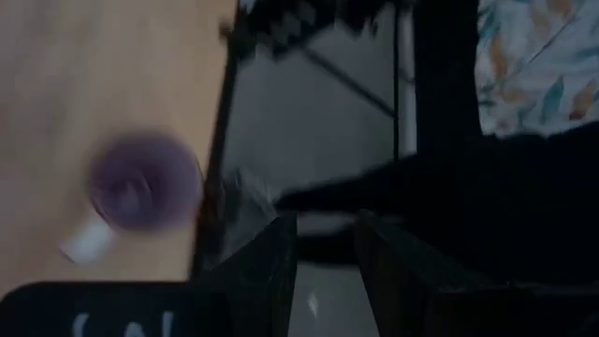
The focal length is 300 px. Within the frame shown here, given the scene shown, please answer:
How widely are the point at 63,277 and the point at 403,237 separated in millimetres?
321

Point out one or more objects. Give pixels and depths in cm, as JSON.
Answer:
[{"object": "mug", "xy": [145, 183], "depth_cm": 32.6}]

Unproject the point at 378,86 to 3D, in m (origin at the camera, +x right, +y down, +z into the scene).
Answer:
(0.579, -0.638, 2.281)

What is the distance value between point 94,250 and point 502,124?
2523mm

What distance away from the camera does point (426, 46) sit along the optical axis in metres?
2.388

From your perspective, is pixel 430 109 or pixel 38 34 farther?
pixel 430 109

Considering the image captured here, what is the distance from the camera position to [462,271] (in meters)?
0.062

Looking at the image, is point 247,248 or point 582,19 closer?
point 247,248

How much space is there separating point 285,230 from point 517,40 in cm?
258.8

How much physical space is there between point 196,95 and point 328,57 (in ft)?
5.601

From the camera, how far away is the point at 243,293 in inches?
1.76

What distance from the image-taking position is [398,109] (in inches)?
95.11

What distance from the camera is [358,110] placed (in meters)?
2.068

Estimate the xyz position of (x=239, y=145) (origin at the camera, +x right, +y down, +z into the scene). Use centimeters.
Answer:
(-28.8, -11.8, 139.5)

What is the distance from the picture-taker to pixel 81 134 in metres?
0.299

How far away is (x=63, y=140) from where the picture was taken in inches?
11.36

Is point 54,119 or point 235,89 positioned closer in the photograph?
point 54,119

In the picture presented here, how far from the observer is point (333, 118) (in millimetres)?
1881
